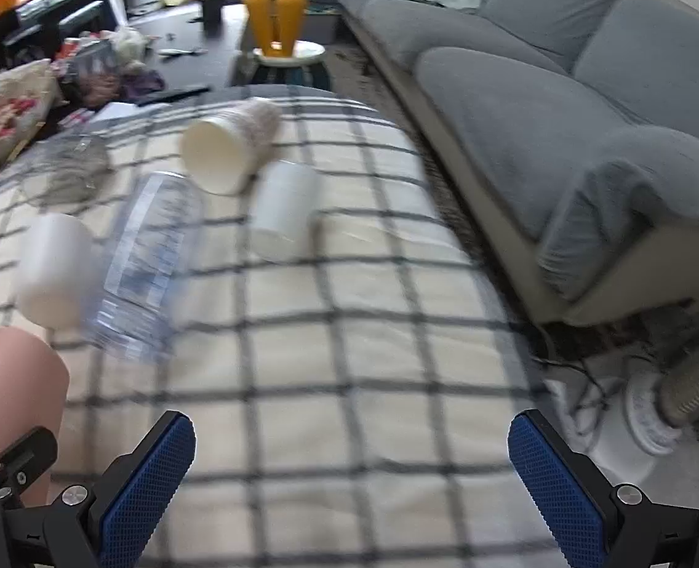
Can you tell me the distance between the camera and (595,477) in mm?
67

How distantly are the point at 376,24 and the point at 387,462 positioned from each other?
1466 millimetres

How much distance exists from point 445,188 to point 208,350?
1.027 metres

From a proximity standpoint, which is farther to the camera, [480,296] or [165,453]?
[480,296]

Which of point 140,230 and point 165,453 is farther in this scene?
point 140,230

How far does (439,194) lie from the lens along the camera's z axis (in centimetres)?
109.6

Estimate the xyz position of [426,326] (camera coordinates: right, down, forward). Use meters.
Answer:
(0.053, 0.029, 0.257)

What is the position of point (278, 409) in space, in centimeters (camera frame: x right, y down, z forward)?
(-4.3, 7.5, 21.6)

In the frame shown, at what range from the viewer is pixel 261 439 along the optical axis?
0.666ft

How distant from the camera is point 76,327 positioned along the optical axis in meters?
0.234

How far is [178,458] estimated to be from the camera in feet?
0.305

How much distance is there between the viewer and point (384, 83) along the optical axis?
1.591 meters

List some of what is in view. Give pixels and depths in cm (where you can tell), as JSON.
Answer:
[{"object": "grey sofa", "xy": [562, 86], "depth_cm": 84.1}, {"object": "small white cup", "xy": [285, 209], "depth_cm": 26.1}, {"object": "paper cup", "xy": [229, 148], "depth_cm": 28.7}, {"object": "clear container", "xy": [63, 172]}]

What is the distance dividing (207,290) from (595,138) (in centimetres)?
79.3

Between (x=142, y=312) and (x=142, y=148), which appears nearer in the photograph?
(x=142, y=312)

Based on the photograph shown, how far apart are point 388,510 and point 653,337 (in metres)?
1.114

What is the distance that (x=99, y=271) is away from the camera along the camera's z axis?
21.0cm

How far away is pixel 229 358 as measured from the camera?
0.233m
